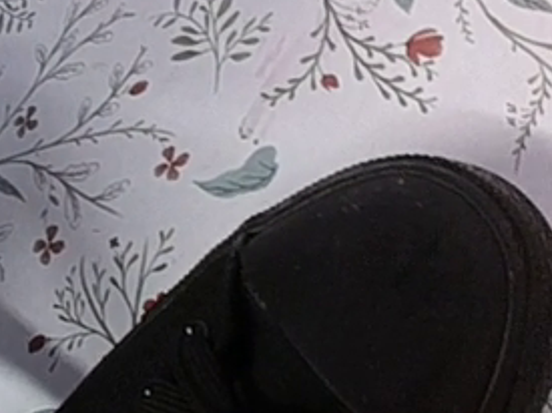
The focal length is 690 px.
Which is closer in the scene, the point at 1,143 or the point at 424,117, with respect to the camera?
the point at 424,117

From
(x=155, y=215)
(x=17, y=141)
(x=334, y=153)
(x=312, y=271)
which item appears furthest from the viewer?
(x=17, y=141)

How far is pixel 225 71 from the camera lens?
0.225m

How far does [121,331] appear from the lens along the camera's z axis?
203 millimetres

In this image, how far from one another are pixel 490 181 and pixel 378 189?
2.3cm

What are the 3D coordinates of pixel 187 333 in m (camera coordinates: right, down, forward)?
(-0.019, 0.027, 0.144)

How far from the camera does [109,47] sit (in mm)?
257

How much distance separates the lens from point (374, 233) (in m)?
0.133

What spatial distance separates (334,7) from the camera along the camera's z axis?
8.40 inches

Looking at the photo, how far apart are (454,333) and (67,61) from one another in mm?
206

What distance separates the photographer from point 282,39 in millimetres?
218

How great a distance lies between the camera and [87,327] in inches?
8.25

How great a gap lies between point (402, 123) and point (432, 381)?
0.088 metres

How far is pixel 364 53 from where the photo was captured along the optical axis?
201 mm

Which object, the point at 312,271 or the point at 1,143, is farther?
the point at 1,143

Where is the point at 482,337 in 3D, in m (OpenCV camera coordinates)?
(0.037, 0.023, 0.117)

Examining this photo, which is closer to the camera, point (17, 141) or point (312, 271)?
point (312, 271)

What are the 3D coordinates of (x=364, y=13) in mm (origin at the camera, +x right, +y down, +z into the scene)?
(29, -60, 207)

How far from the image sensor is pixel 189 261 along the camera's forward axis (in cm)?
20.2

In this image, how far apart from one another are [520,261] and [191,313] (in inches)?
2.84

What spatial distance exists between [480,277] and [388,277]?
0.057 ft

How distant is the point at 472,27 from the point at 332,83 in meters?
0.045

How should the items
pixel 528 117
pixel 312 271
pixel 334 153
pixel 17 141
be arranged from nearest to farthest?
pixel 312 271
pixel 528 117
pixel 334 153
pixel 17 141
